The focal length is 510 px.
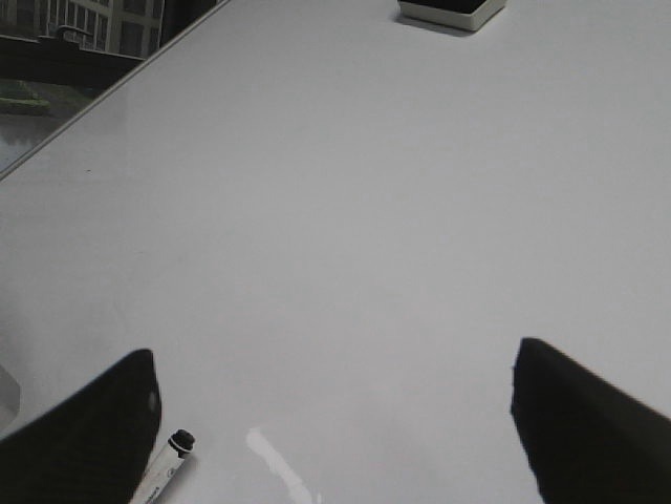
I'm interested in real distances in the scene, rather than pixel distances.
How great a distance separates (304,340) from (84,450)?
0.301 meters

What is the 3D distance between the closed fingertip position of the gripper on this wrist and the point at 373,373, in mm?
232

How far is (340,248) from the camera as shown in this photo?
0.423m

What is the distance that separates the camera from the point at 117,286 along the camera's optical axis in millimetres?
503

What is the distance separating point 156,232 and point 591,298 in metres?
0.410

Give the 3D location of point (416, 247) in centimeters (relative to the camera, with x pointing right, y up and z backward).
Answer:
(5.9, -0.5, -39.2)

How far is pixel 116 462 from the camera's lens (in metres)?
0.093

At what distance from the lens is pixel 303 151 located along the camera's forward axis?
1.719 ft

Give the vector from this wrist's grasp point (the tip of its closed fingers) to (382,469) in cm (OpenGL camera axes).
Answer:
(2.4, -10.2, -18.5)

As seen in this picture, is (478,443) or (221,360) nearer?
(478,443)

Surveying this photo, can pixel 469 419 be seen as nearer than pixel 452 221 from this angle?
Yes

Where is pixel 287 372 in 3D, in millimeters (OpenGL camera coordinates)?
(-37, -94, -369)

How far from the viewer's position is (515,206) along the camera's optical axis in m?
0.380

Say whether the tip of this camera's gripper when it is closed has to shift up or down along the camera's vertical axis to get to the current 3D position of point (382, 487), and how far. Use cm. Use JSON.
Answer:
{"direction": "down", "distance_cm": 10.9}

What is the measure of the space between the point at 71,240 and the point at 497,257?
0.471m

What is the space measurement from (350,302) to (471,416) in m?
0.121

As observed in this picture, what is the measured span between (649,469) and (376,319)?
0.297 meters

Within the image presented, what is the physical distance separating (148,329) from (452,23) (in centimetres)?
42.6

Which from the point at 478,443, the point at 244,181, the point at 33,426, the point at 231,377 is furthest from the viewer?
the point at 244,181

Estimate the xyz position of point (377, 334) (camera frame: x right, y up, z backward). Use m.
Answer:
(0.027, -0.065, -0.359)

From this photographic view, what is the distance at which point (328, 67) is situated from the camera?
0.600 metres

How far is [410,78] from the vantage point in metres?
0.528

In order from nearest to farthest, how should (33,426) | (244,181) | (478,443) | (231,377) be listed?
(33,426) < (478,443) < (231,377) < (244,181)

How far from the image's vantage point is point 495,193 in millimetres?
394

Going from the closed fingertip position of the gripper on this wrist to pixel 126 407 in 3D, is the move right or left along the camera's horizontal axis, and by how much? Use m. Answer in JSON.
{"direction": "left", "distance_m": 0.040}

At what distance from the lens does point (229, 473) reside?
339 millimetres
